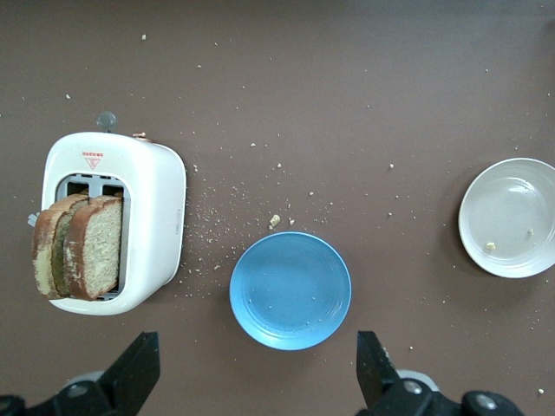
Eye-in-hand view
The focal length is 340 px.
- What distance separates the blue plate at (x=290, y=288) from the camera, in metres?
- 0.564 metres.
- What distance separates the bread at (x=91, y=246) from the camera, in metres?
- 0.343 metres.
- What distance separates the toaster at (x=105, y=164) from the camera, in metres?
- 0.388 metres.
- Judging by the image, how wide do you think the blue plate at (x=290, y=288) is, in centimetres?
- 19.6 centimetres.
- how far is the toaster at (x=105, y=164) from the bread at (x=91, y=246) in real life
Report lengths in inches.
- 4.0 inches.
